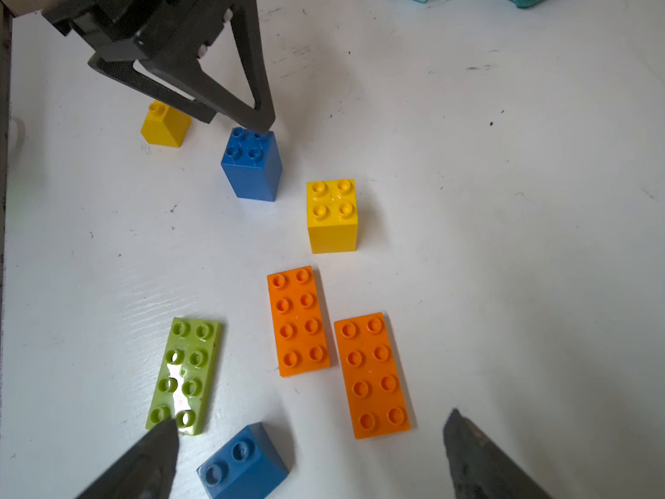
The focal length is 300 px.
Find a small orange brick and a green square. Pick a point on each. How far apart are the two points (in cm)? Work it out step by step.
Small orange brick: at (298, 326), depth ≈ 19.8 cm
Green square: at (181, 394), depth ≈ 19.1 cm
Difference across the image ≈ 8.3 cm
Depth difference = 19.8 - 19.1 = 0.7 cm
Straight-line distance = √(difference across the image² + depth difference²) = √(8.3² + 0.7²) = 8.3 cm
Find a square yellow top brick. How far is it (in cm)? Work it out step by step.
Position in the image: (332, 198)
Opposite edges: (307, 218), (357, 214)
Apparent size = √((357 - 307)² + (218 - 214)²) = 50 px
Actual size ≈ 3.2 cm
Depth = focal length · actual size / apparent size = 300 · 3.2 / 50 = 19.2 cm
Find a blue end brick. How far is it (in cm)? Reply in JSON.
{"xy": [241, 473], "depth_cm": 14.7}
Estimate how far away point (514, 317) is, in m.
0.200
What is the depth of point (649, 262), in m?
0.207
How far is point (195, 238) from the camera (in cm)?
23.6
